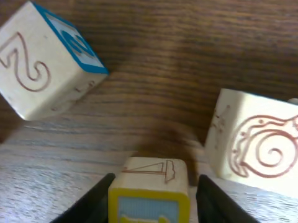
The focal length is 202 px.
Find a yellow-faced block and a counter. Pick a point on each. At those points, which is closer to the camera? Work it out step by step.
Yellow-faced block: at (148, 189), depth ≈ 7.3 cm
Counter: at (163, 80), depth ≈ 9.8 cm
Depths: 7.3 < 9.8
Answer: yellow-faced block
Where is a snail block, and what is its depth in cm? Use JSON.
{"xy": [263, 145], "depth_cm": 6.6}
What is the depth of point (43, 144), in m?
0.109
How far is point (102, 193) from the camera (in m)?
0.073
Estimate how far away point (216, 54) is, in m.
0.093
